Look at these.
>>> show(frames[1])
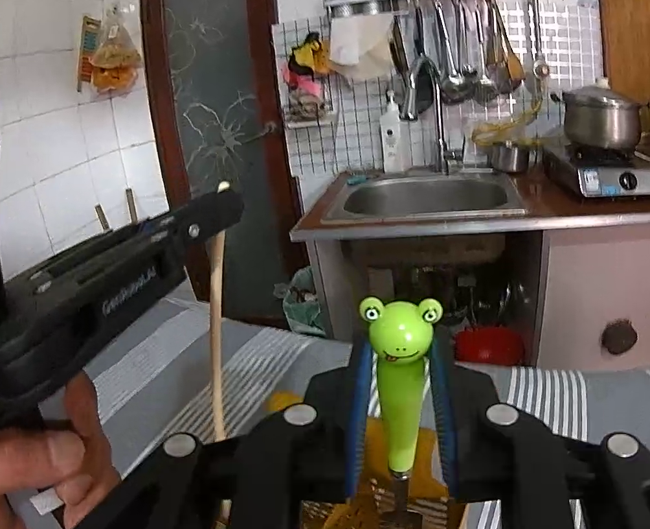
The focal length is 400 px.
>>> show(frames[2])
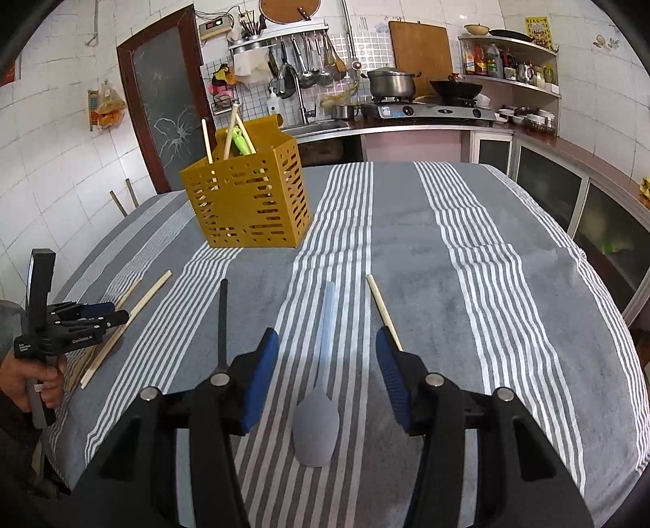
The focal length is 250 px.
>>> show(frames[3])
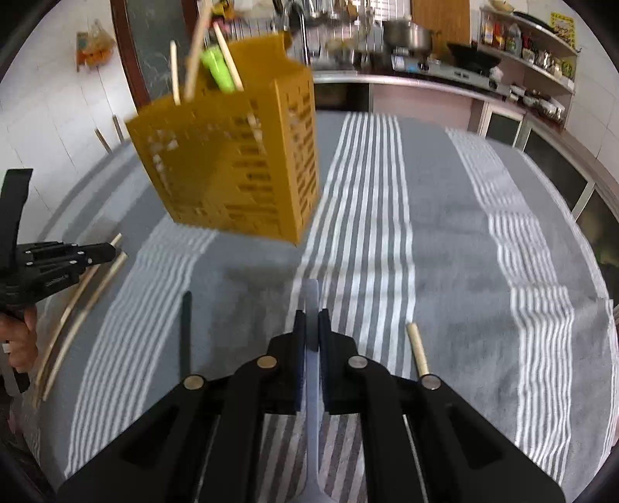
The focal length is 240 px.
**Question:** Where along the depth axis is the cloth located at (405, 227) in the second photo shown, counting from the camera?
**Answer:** Approximately 1.0 feet.

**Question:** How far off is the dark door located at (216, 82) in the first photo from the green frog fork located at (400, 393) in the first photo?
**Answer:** Roughly 5.3 feet.

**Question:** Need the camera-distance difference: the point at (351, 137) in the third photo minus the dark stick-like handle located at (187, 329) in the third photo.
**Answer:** My estimate is 0.5 feet.

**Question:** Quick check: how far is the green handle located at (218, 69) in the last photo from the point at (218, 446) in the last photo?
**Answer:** It comes to 0.8 feet.

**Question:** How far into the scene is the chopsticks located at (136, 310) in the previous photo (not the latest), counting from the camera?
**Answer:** 0.9 feet, roughly.

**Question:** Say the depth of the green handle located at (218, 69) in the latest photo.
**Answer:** The green handle located at (218, 69) in the latest photo sits about 0.5 feet away.

